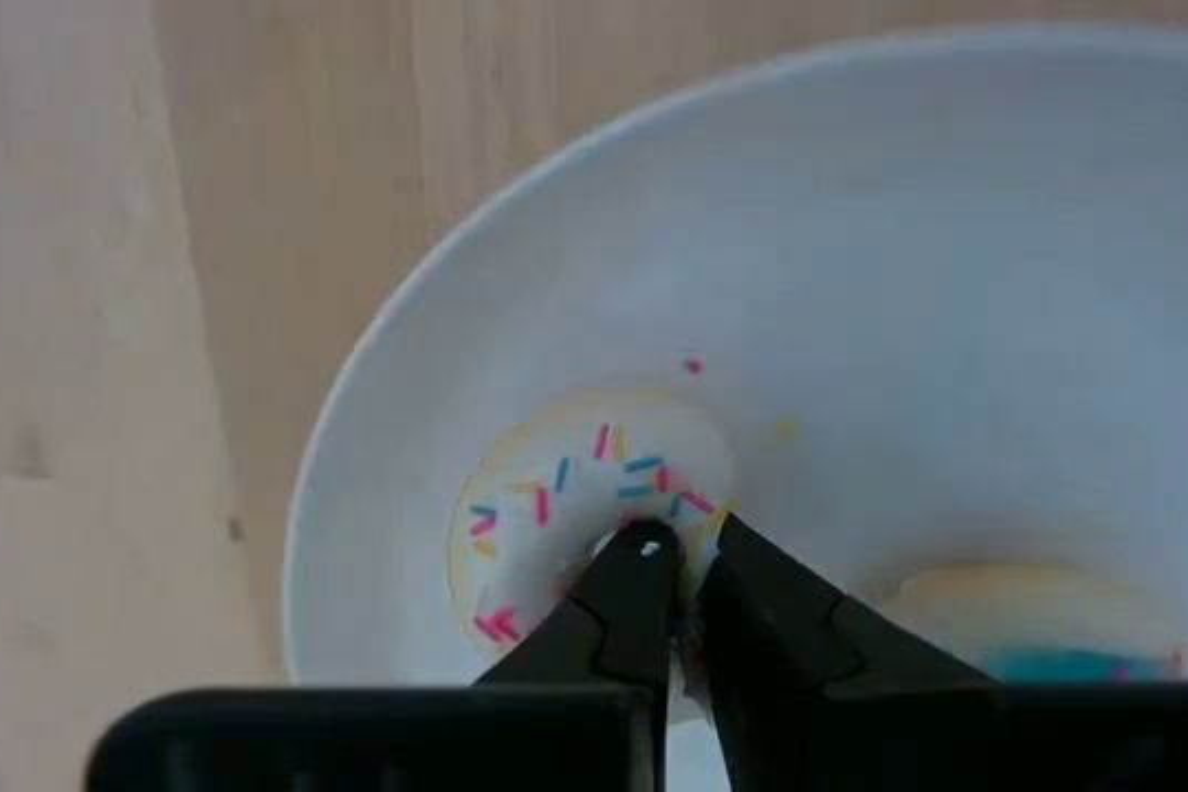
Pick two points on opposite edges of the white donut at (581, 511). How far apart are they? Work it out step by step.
Real span ≈ 4.6 cm
Edge pixels: (450, 555), (731, 465)
Span in the image = sqrt((731 - 450)^2 + (555 - 465)^2) = 295 px
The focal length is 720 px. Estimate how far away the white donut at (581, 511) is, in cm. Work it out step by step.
Depth = focal length * real span / span in the image = 720 * 4.6 / 295 = 11.2 cm
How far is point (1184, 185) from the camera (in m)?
0.088
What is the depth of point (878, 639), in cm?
6.6
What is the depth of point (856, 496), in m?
0.111
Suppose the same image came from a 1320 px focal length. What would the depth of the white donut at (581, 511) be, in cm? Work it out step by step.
Depth = focal length * real span / span in the image = 1320 * 4.6 / 295 = 20.6 cm
